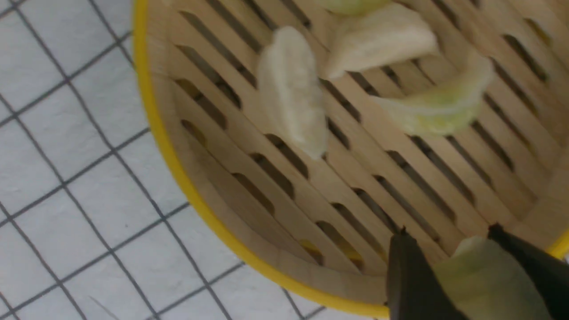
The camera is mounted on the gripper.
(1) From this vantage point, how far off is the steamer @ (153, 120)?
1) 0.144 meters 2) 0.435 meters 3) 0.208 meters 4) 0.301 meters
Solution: 3
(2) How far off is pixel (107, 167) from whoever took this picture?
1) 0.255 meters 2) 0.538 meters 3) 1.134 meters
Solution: 1
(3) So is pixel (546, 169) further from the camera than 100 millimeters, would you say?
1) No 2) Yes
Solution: 2
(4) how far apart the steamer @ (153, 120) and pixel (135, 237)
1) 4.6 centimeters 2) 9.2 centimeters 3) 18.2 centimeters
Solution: 2
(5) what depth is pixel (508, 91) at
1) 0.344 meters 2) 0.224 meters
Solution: 2
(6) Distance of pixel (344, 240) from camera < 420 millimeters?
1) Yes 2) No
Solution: 1
